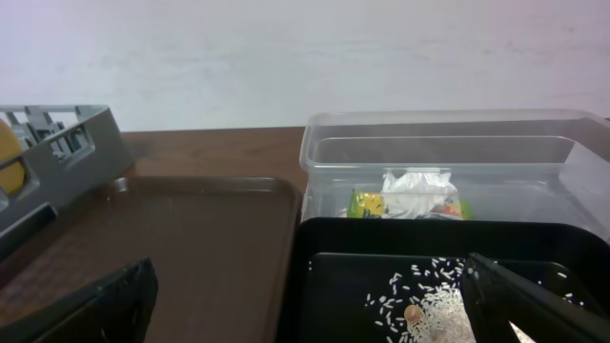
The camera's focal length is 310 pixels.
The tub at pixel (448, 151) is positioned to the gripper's right.
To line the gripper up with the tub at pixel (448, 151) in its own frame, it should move 7.1 inches to the right and 2.7 inches down.
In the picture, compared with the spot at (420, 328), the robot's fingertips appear higher.
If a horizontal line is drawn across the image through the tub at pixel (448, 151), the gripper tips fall below it.
